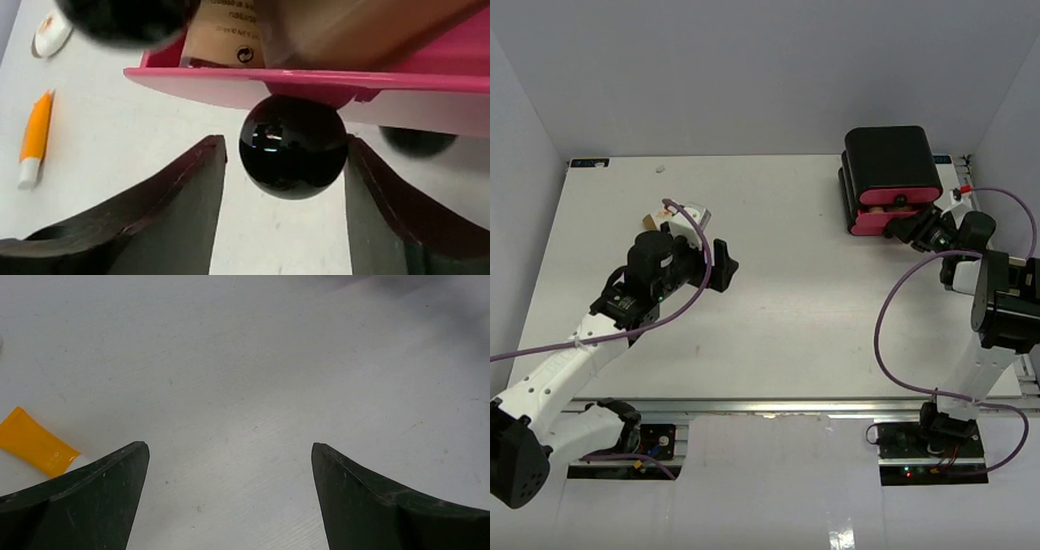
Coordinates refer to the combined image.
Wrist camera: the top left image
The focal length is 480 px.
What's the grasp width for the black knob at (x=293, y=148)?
roughly 3.0 cm

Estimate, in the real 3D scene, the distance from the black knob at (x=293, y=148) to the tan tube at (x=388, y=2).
roughly 4.5 cm

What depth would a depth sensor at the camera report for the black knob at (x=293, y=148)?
roughly 12.6 cm

